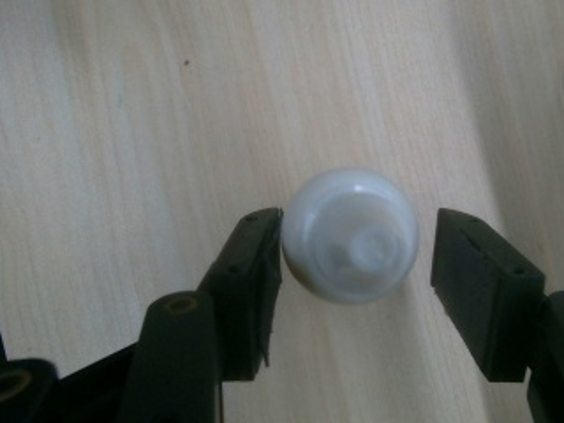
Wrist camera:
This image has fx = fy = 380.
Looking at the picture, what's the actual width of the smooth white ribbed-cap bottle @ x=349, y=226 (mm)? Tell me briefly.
Around 33 mm across.

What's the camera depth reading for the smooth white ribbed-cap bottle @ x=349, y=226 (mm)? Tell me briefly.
103 mm.

